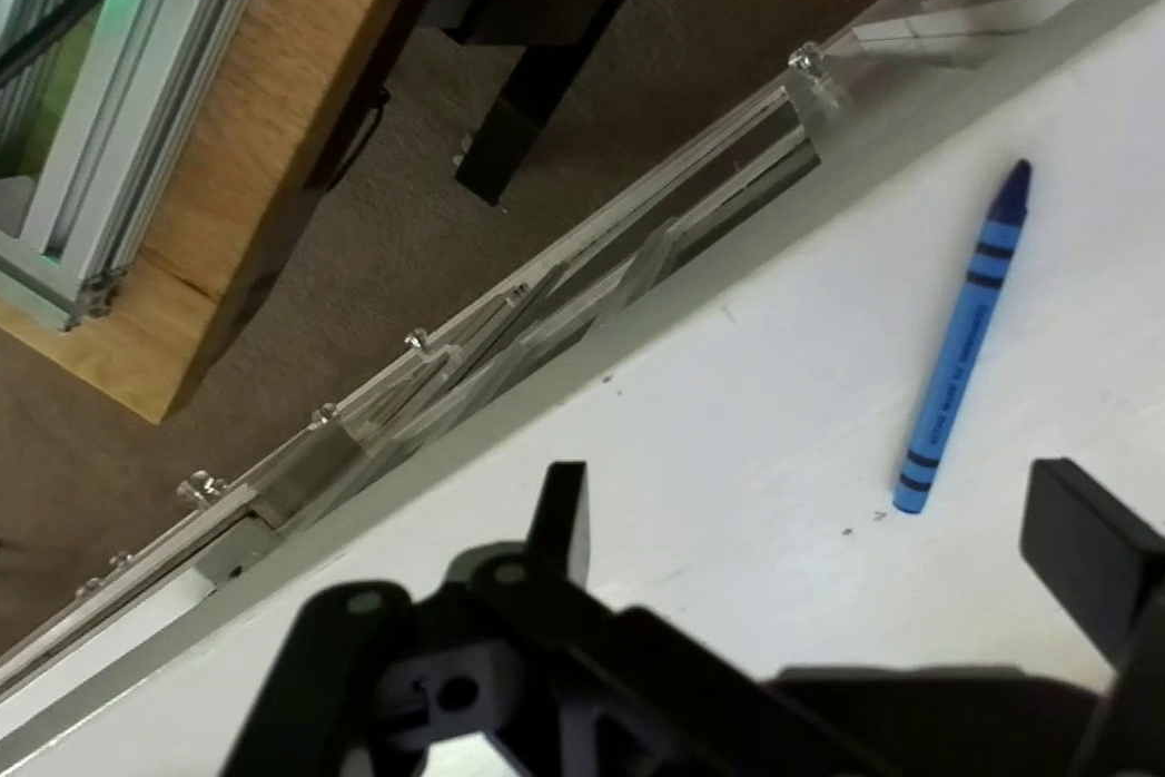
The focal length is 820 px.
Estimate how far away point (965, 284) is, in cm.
18.7
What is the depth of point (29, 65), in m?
0.36
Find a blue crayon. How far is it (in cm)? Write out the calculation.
Location: (1001, 229)
Edge pixels: (905, 511), (1025, 161)
Span in pixels = sqrt((1025 - 905)^2 + (511 - 161)^2) = 370 px
Real span ≈ 8.7 cm
Depth = focal length * real span / span in pixels = 820 * 8.7 / 370 = 19.3 cm
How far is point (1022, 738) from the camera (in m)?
0.09
